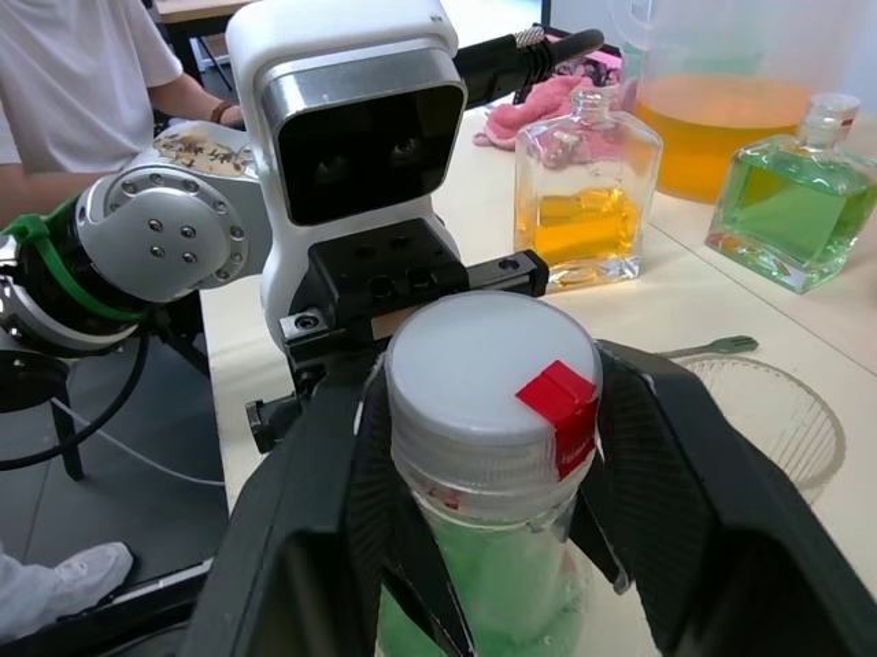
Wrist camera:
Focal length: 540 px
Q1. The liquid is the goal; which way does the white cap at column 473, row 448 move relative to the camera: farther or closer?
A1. Farther

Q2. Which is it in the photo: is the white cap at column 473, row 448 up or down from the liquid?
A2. Down

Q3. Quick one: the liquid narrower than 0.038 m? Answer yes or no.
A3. No

